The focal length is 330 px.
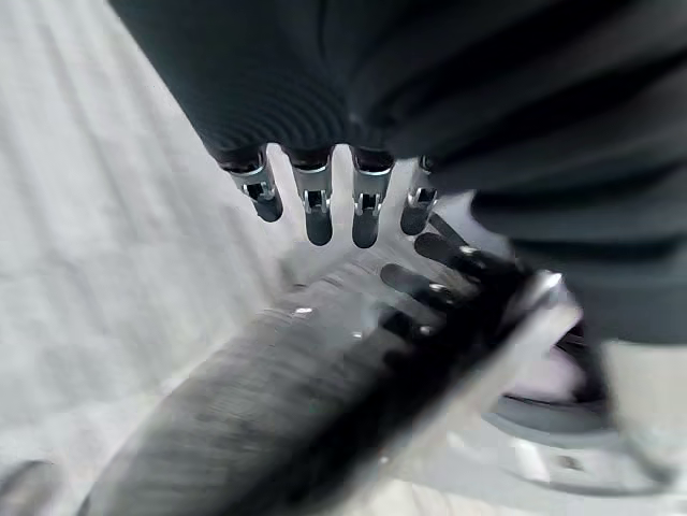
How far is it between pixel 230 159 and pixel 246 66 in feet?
0.140

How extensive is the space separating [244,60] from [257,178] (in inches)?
3.54

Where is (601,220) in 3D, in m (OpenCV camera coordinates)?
(0.052, -0.012, 0.070)

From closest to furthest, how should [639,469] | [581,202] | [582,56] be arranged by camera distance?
[582,56]
[581,202]
[639,469]

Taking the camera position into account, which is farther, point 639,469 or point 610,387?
point 639,469

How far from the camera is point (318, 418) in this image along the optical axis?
0.836ft

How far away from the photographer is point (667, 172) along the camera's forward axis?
67mm

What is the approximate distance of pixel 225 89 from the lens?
0.072 metres

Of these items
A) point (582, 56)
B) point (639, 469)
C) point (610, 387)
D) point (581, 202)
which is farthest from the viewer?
point (639, 469)

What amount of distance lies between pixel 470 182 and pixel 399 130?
0.017 meters

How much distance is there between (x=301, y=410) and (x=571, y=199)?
0.663 feet

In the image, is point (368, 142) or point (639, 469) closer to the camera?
point (368, 142)

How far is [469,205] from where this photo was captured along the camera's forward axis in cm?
8.6

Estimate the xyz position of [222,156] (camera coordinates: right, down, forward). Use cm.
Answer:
(-3.8, -3.6, 10.2)

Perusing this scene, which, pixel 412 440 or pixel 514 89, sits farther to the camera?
pixel 412 440

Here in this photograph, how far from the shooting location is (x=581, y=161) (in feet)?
0.179

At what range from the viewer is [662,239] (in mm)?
86

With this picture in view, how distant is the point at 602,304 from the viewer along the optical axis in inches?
5.20

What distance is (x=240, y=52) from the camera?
6.1cm

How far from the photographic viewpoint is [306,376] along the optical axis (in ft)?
0.884

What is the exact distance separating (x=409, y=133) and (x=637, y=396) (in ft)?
0.731

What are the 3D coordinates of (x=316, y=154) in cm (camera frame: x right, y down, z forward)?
(-1.7, -6.1, 16.6)

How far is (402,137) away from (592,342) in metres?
0.175
